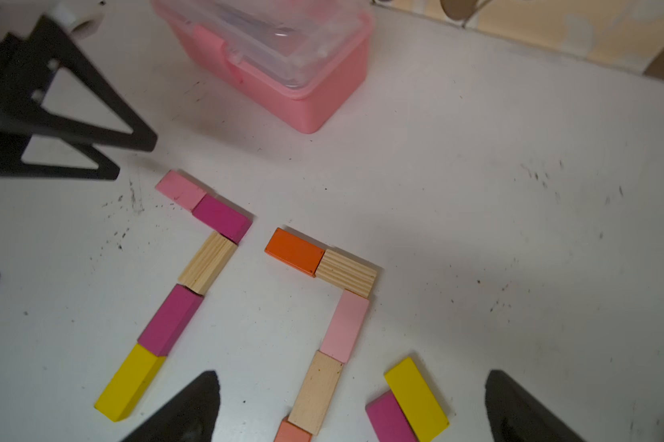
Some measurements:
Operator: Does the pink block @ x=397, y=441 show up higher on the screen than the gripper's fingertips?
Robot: No.
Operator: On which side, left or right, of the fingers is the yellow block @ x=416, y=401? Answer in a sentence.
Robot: It's right for the yellow block @ x=416, y=401.
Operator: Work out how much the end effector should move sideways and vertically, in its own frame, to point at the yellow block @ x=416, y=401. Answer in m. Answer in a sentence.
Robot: The gripper should go 0.061 metres right and 0.146 metres down.
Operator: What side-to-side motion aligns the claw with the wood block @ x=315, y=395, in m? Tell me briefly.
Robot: Approximately 0.032 metres left.
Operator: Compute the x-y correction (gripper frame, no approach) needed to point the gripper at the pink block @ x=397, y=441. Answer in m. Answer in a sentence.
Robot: Aligning the claw with the pink block @ x=397, y=441 in the end effector's frame takes 0.042 metres right and 0.166 metres down.
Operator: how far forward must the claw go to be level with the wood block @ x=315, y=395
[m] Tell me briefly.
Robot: Something like 0.098 metres.
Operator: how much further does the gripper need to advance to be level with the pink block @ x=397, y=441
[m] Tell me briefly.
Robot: Roughly 0.073 metres.
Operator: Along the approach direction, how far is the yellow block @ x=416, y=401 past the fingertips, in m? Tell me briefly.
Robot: 0.094 metres from the fingertips.
